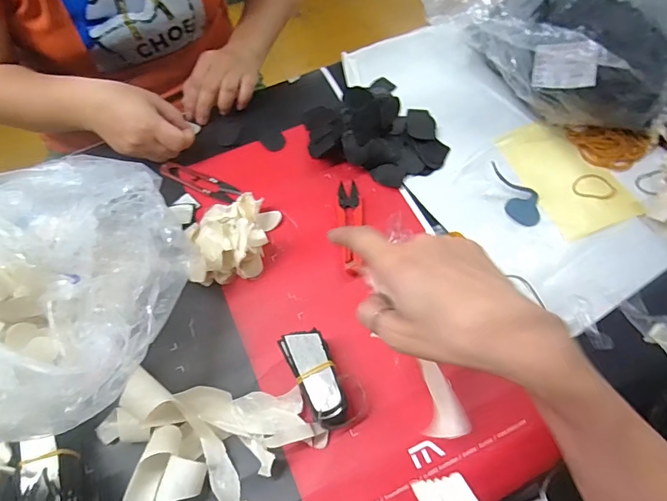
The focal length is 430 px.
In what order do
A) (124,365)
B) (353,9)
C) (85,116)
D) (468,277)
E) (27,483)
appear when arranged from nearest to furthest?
(468,277) < (124,365) < (27,483) < (85,116) < (353,9)

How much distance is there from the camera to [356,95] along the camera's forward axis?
53.1 cm

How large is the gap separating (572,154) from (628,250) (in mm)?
130

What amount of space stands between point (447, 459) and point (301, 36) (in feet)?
6.78

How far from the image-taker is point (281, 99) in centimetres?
56.2

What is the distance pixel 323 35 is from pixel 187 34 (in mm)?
1676

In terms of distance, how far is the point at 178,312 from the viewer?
42.8cm

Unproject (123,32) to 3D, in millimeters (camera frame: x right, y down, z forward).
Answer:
(-249, -259, 512)

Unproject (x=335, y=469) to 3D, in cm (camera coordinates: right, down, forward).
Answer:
(0.2, 18.6, 36.7)

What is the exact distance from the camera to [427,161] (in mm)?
508

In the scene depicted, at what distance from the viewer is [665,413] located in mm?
1029

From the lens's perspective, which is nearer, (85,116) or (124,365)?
(124,365)

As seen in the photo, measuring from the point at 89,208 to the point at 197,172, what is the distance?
0.20m

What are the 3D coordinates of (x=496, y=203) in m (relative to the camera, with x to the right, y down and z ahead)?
(0.185, -0.053, 0.491)

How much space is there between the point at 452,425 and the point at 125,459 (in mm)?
286

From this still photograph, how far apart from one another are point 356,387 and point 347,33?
79.59 inches

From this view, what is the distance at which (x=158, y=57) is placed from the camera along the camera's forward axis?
0.57 metres

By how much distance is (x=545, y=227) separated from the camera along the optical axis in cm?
47.2

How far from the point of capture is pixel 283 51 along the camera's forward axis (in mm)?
2075

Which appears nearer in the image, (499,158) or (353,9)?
(499,158)

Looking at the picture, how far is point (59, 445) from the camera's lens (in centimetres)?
36.1

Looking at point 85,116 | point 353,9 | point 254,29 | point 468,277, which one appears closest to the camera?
point 468,277

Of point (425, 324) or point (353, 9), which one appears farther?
point (353, 9)
